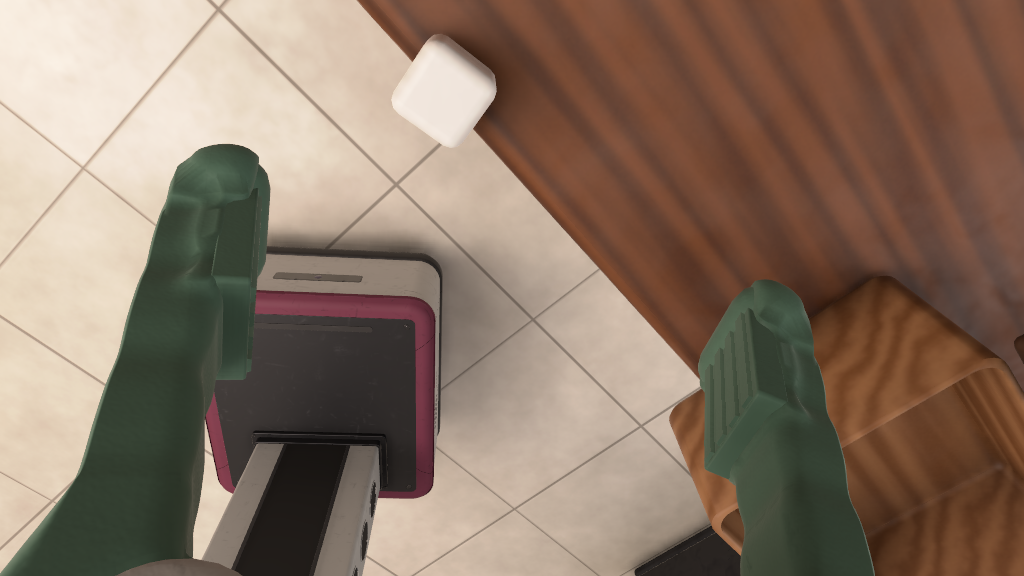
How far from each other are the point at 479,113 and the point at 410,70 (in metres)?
0.03

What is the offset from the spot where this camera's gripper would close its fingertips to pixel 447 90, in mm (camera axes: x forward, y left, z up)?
(95, 23, 71)

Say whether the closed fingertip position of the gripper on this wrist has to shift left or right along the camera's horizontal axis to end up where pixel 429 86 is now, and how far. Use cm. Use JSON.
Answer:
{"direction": "left", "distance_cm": 3.0}

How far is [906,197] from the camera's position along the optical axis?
0.29 metres

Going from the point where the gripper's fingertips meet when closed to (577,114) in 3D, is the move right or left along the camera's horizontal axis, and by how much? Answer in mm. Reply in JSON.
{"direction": "right", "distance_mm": 31}

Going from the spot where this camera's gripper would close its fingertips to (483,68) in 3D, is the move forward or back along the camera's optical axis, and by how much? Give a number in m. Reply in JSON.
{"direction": "forward", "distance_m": 0.106}

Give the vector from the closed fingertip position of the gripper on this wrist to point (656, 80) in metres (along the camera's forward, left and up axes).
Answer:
(0.129, -0.065, 0.087)

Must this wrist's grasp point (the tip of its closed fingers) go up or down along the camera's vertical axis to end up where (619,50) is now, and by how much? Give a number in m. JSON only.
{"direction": "up", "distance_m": 0.097}

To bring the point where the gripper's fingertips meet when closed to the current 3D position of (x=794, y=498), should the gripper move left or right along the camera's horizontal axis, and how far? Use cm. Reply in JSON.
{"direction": "right", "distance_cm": 4.3}

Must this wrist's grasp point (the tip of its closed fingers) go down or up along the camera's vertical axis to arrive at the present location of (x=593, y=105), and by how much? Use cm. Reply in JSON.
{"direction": "up", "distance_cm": 7.7}

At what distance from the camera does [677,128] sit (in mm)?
275

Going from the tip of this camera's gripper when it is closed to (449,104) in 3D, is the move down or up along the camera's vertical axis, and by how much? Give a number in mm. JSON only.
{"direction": "up", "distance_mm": 67}

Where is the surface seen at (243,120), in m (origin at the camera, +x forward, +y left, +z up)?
(1.022, 0.453, 0.283)

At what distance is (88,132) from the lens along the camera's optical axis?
1022mm

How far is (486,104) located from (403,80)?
1.29 inches

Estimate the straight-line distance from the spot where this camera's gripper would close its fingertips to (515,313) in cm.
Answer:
108.5

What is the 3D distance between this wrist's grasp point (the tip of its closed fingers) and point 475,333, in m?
1.11

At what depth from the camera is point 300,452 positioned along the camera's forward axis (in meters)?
1.00

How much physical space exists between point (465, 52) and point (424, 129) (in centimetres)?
3.6

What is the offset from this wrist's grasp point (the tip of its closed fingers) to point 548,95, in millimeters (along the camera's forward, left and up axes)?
(130, -17, 80)
